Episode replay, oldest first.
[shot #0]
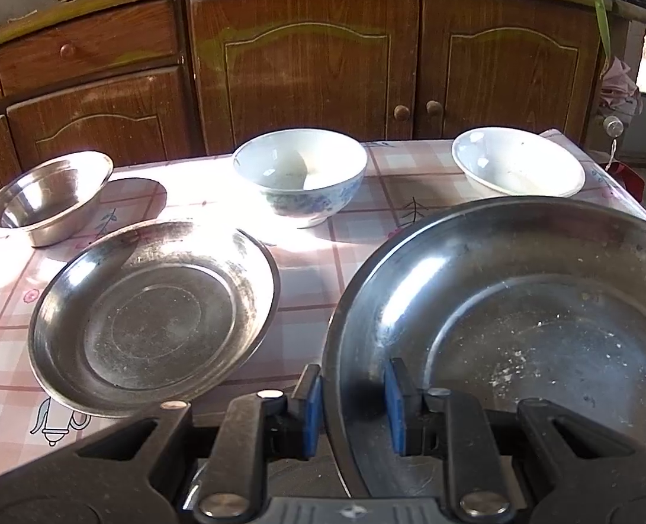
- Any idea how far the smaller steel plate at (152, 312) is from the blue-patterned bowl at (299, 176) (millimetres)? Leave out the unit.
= 217
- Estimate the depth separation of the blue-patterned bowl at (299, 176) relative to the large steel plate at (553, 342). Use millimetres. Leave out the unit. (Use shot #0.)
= 293
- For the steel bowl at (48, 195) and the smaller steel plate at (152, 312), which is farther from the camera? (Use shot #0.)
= steel bowl
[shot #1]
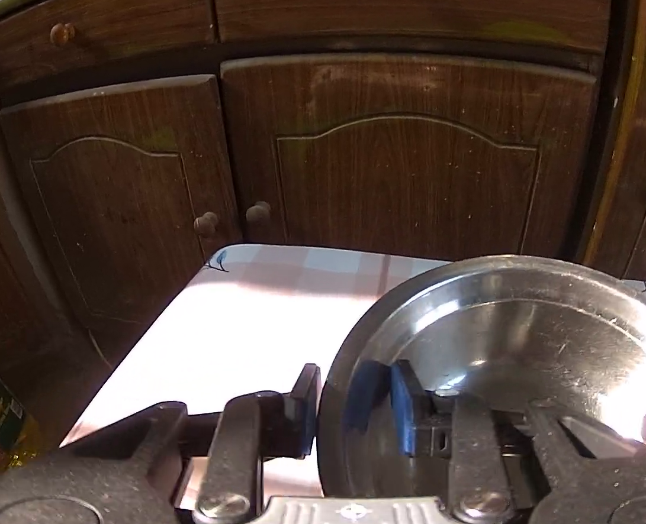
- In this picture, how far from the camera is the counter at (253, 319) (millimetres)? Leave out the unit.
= 243
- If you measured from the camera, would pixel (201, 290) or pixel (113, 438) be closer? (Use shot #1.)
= pixel (113, 438)
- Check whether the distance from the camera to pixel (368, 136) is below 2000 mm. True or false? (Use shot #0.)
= true
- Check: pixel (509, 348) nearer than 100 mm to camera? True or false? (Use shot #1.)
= false
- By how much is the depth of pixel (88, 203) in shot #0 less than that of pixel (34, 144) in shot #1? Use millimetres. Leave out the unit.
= 72
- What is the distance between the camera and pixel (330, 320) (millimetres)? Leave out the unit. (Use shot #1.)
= 240
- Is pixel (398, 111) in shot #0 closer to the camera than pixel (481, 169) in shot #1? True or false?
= false
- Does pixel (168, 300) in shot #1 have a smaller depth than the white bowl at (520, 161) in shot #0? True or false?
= false
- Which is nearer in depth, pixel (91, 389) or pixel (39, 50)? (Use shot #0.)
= pixel (91, 389)
